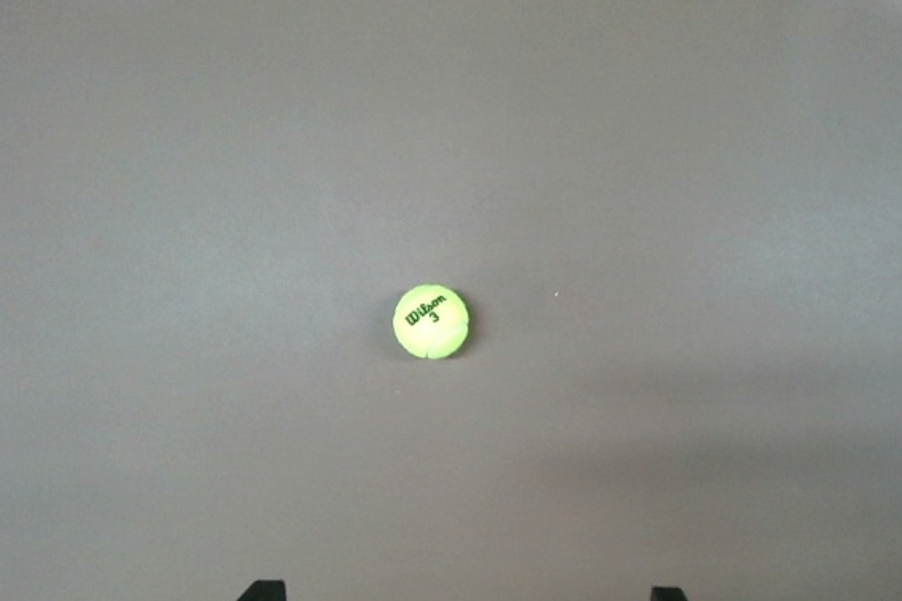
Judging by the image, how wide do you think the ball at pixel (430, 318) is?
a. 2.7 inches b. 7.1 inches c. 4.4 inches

a

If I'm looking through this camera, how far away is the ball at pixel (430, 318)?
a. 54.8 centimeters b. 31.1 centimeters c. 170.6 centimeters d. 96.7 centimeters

a

